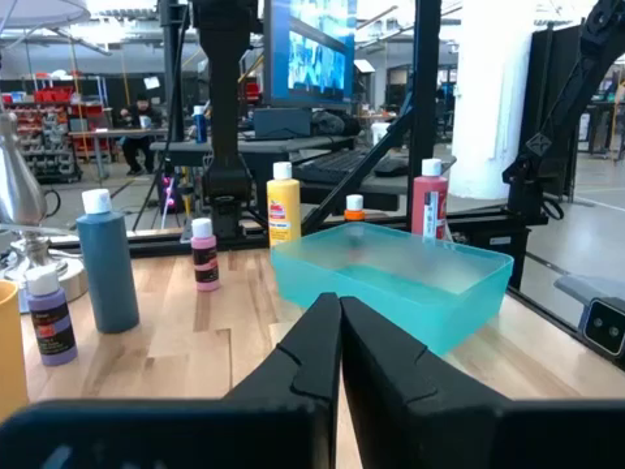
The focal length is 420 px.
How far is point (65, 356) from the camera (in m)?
0.442
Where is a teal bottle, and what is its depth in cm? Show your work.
Position in the image: (102, 226)
Opposite edges: (96, 191), (117, 331)
Size in pixels = sqrt((117 - 96)**2 + (331 - 191)**2) = 142 px
Real size ~ 16.6 cm
Distance = focal length * real size / size in pixels = 420 * 16.6 / 142 = 49.1 cm
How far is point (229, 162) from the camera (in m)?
0.669
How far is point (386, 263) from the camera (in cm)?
61.4
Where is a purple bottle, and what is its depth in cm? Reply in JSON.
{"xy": [46, 295], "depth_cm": 42.1}
